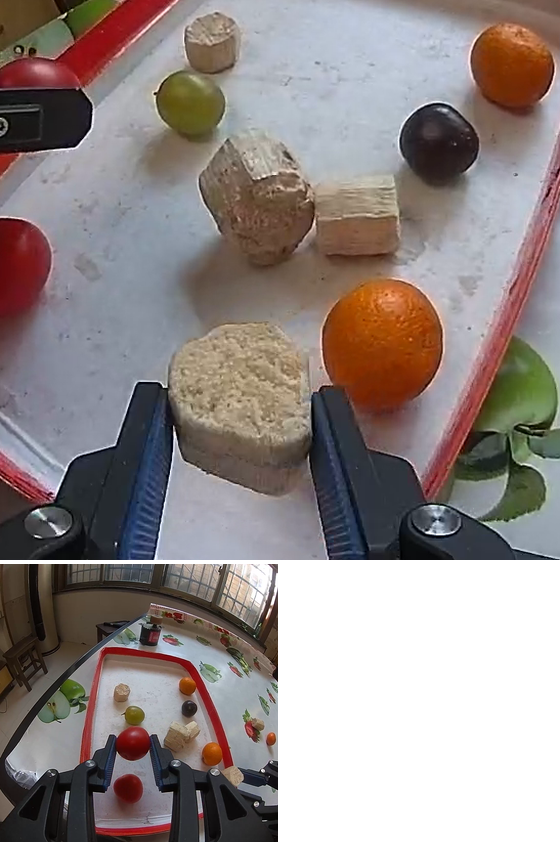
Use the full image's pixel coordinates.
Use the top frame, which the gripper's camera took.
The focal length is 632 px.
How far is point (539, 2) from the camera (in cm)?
27.0
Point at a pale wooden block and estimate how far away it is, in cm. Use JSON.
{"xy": [240, 407], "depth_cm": 11.7}
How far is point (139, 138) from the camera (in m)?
0.263
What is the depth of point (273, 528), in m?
0.158
